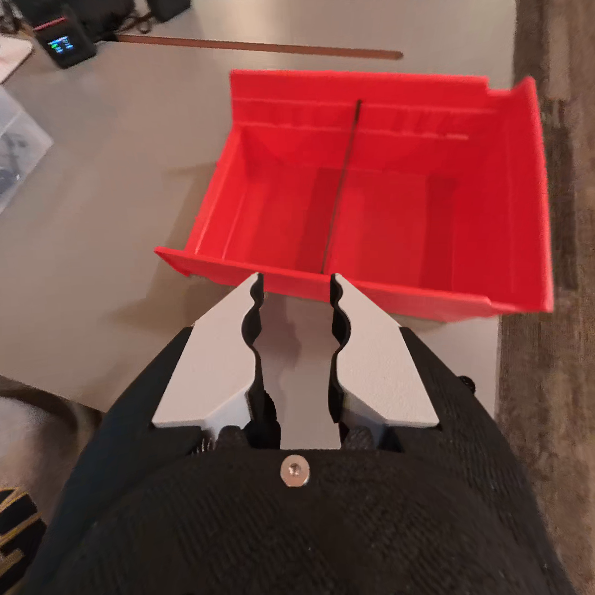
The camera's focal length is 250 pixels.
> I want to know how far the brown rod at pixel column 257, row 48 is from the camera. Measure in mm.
427
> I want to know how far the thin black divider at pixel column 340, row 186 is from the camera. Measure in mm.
308
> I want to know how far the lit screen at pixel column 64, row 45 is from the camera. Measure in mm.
434
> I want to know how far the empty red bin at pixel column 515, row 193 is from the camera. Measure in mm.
203
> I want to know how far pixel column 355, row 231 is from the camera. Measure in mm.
297
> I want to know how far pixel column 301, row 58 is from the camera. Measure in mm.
408
